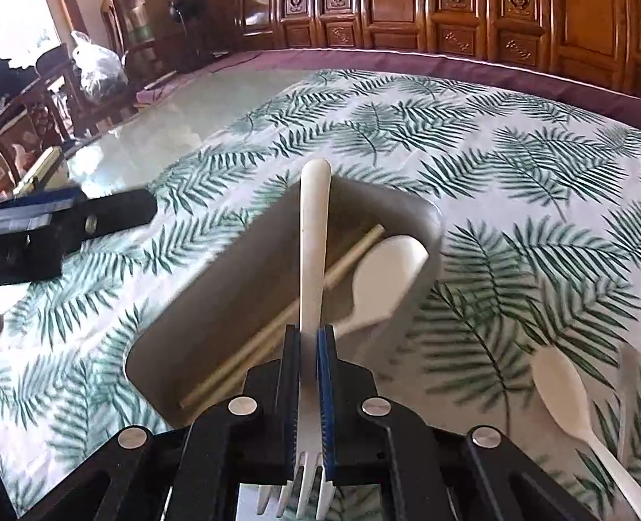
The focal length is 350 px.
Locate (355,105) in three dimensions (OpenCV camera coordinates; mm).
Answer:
(54, -232, 497)

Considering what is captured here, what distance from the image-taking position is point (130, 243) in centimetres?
35.0

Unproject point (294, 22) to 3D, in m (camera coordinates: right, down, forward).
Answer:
(-0.106, -1.045, 1.297)

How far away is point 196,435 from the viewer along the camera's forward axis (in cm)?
6.7

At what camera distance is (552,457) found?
14.7 centimetres

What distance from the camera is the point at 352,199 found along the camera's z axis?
0.27m

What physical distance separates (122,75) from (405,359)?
1.84 m

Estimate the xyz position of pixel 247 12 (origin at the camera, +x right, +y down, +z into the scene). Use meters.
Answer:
(-0.348, -1.217, 1.405)

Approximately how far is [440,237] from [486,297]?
64 millimetres

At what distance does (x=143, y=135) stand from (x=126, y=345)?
1.625 feet

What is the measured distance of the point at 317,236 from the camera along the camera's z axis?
14.1 centimetres

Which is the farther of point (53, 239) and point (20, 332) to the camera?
point (20, 332)

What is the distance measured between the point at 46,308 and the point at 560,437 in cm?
46.8

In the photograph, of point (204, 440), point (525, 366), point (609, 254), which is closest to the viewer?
point (204, 440)

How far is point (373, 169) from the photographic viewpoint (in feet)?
1.20

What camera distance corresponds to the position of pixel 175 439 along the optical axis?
0.07 m

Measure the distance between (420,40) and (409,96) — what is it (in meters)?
0.79

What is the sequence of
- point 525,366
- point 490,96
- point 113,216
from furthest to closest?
point 490,96 > point 525,366 > point 113,216

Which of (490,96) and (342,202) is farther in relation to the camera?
(490,96)

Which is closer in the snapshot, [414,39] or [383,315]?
[383,315]

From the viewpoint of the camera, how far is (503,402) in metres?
0.18

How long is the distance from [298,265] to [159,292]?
128mm

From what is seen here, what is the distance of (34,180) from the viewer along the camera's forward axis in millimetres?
424
